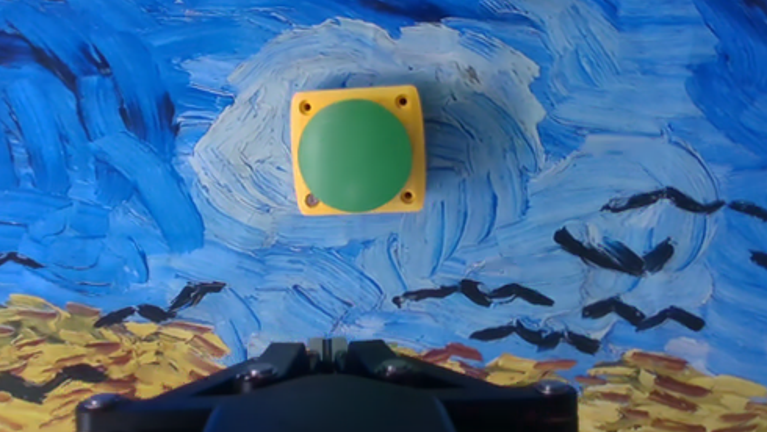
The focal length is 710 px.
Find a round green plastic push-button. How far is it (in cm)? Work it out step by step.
Position in the image: (354, 155)
Endpoints: (298, 156), (410, 156)
Size in pixels = 410 - 298 = 112 px
Actual size ≈ 5.8 cm
Depth = focal length * actual size / size in pixels = 710 * 5.8 / 112 = 36.8 cm
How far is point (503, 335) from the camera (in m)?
0.443
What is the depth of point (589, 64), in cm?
42.5
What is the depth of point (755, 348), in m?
0.427
